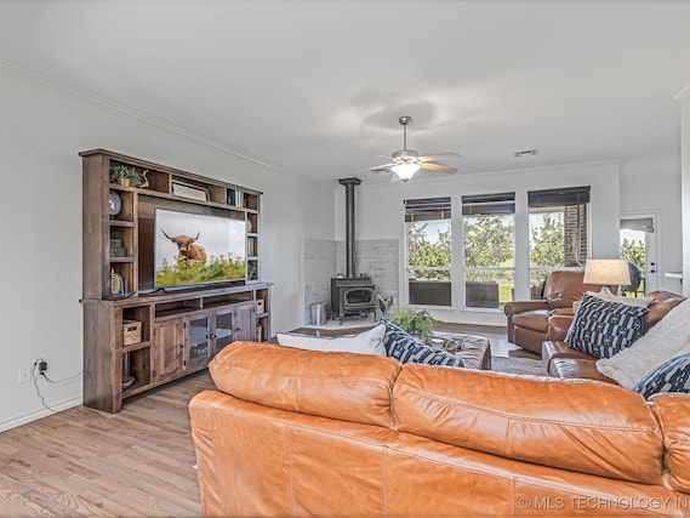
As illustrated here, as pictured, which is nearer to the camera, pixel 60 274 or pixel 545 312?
pixel 60 274

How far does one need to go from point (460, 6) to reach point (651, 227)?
19.5ft

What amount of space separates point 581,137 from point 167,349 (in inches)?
198

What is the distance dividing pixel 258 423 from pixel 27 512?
4.85 feet

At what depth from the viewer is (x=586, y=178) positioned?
566 centimetres

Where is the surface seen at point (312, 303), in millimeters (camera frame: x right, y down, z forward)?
(-569, 784, 6482)

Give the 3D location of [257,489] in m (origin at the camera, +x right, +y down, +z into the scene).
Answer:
(-0.31, 0.81, 1.31)

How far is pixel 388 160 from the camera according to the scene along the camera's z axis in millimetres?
5537

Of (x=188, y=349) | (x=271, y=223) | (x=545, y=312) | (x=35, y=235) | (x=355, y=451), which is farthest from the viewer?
(x=271, y=223)

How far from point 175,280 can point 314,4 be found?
268 centimetres

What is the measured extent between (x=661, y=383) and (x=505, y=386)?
0.79 metres

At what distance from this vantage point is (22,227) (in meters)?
2.77

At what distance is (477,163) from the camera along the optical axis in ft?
18.2

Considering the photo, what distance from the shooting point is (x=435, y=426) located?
1060 millimetres

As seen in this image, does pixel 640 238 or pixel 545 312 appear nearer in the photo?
pixel 545 312

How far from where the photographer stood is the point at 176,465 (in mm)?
2148

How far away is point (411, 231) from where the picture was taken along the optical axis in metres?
7.01

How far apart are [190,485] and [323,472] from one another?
120 cm

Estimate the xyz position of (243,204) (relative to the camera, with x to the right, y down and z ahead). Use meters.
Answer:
(-1.28, -0.69, 4.68)

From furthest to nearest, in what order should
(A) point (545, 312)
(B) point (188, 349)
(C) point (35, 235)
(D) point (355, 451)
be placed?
(A) point (545, 312)
(B) point (188, 349)
(C) point (35, 235)
(D) point (355, 451)

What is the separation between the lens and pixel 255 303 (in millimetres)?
4388

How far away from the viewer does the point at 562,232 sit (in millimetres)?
5893

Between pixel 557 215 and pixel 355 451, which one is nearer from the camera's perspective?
pixel 355 451
